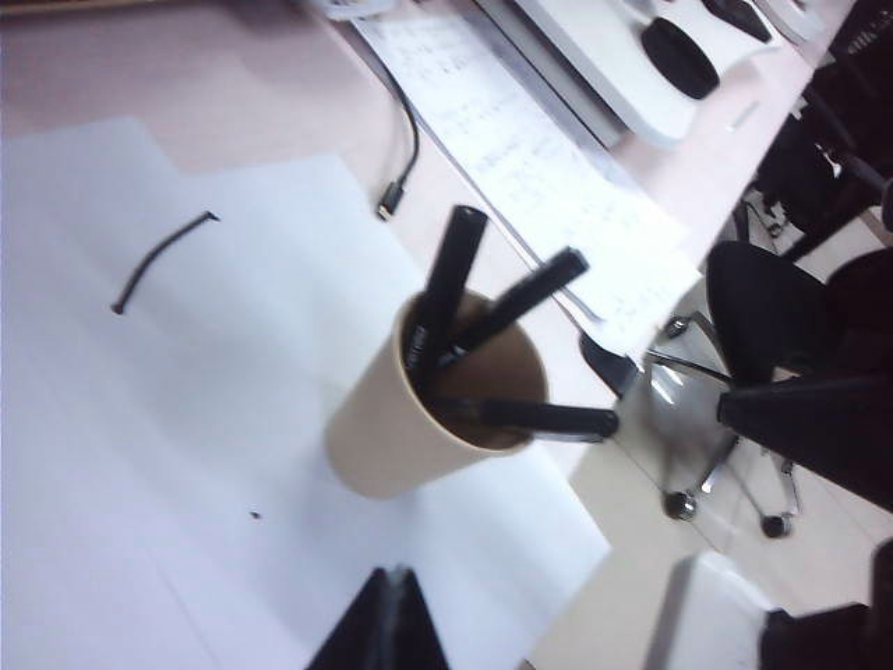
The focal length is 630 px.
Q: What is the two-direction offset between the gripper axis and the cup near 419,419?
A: 0.6 centimetres to the left / 6.1 centimetres down
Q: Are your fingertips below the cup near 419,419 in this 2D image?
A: yes
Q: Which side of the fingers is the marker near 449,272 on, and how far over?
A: 0.5 centimetres to the right
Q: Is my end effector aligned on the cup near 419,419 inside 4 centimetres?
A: no
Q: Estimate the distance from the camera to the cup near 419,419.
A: around 23.3 centimetres
